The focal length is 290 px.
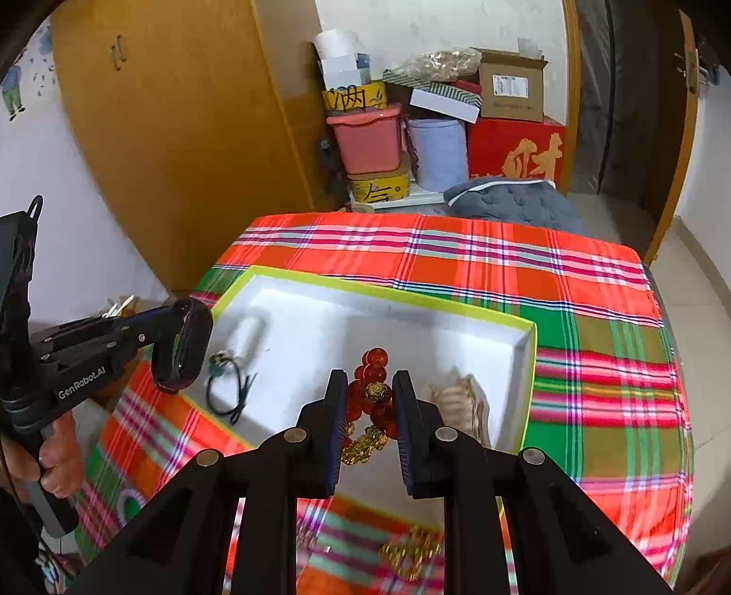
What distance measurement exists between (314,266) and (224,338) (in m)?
0.129

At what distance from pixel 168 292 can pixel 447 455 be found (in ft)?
4.482

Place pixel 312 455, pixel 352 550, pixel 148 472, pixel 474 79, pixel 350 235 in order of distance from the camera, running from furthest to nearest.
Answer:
pixel 474 79, pixel 350 235, pixel 148 472, pixel 352 550, pixel 312 455

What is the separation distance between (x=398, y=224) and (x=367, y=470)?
274mm

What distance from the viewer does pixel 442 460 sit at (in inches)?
2.72

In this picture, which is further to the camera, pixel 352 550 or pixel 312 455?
pixel 352 550

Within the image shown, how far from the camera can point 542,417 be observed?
0.547 feet

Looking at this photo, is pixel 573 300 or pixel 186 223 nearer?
pixel 573 300

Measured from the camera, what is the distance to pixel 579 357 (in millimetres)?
188

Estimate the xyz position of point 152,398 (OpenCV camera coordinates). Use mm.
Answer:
(-229, 105, 233)

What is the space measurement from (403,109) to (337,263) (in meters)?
0.730

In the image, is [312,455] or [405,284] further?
[405,284]

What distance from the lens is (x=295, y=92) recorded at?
0.583 metres

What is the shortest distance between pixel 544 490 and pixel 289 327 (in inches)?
9.72

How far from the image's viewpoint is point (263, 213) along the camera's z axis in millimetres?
753

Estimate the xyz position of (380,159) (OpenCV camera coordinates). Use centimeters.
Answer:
(4.5, -43.9, 84.1)

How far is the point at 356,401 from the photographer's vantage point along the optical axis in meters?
0.122

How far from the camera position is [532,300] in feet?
0.782

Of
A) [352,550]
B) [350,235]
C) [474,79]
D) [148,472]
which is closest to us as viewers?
[352,550]

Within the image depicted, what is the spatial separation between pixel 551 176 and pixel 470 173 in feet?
1.134

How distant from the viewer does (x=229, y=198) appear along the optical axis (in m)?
0.714

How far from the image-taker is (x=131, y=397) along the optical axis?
0.235 metres

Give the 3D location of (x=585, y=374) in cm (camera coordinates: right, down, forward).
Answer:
(17.8, 6.1, 17.6)
